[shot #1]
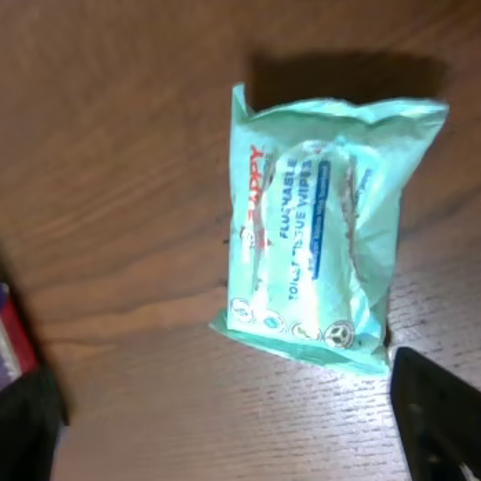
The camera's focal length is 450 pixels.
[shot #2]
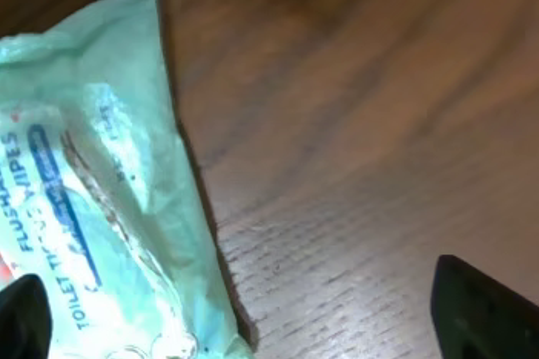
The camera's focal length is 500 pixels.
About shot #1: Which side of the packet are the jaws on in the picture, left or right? left
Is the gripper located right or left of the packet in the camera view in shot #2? right
